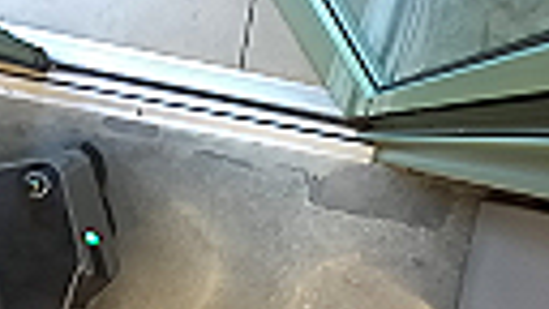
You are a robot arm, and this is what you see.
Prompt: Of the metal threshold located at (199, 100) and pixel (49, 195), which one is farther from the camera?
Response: Farther: the metal threshold located at (199, 100)

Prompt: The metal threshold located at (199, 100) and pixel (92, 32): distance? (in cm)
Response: About 36 cm apart.

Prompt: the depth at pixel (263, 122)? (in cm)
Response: I'd say 111 cm.

